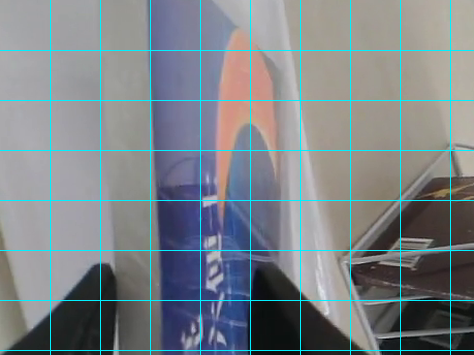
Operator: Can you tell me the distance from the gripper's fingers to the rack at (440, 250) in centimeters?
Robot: Approx. 27.0 centimetres.
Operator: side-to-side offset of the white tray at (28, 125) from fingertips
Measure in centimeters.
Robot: 6.9 centimetres to the left.
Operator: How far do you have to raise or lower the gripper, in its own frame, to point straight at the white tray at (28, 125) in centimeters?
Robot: 1.0 centimetres up.
